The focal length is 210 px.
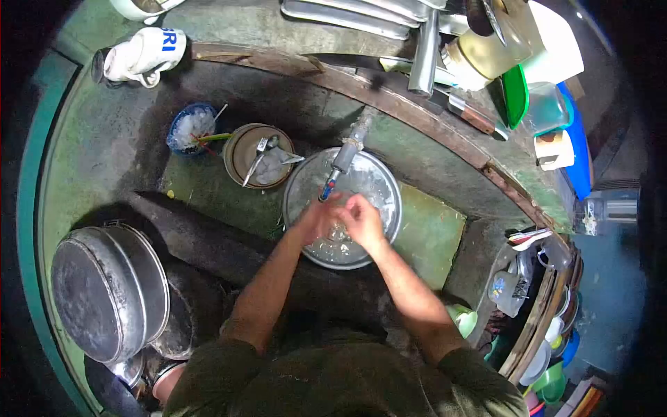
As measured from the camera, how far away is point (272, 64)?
0.992 ft

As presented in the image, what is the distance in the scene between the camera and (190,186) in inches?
29.18

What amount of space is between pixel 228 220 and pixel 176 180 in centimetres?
31.1

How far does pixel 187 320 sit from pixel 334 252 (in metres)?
0.48

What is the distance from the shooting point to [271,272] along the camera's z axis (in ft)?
1.33

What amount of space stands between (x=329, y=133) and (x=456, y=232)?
77.7cm

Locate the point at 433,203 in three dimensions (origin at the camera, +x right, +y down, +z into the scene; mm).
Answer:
(485, -77, 897)

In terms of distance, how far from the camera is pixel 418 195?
0.89 metres

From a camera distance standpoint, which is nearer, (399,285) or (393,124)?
(399,285)

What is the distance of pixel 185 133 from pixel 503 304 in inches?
55.22

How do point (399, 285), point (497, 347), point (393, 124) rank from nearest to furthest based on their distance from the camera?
point (399, 285) < point (393, 124) < point (497, 347)

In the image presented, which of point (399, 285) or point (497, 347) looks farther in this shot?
point (497, 347)

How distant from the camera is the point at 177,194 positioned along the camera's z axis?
0.76 m

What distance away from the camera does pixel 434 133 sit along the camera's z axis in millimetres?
363

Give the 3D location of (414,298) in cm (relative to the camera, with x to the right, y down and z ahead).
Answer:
(16.8, 15.4, 37.2)

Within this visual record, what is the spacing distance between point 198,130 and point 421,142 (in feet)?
2.56

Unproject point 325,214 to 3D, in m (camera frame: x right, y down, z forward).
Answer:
(-0.007, -0.014, 0.541)

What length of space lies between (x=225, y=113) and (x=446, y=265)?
52.76 inches

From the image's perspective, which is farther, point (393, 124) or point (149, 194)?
point (149, 194)

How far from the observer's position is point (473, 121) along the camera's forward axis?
264 mm

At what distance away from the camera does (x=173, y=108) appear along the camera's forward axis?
55.9 centimetres

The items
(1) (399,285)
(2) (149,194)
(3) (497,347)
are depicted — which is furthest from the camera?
(3) (497,347)

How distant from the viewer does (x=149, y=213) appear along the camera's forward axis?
514mm
